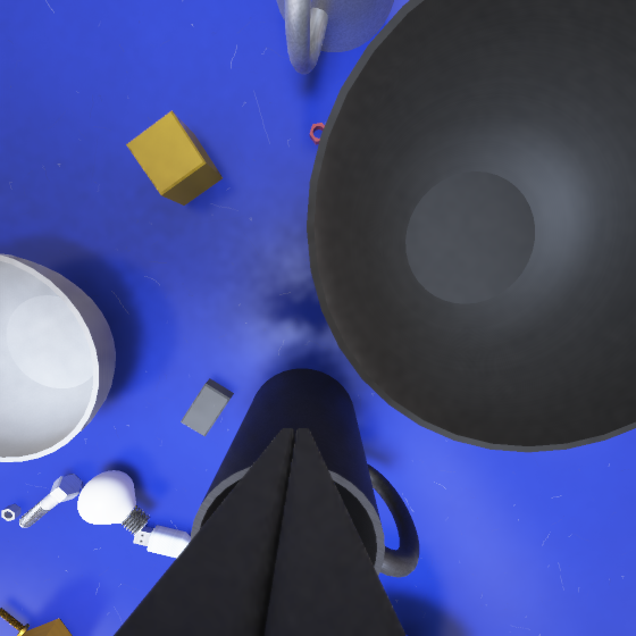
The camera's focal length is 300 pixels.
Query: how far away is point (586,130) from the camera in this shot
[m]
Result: about 0.162 m
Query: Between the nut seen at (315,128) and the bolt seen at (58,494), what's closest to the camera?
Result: the nut
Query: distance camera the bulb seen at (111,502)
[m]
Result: about 0.198 m
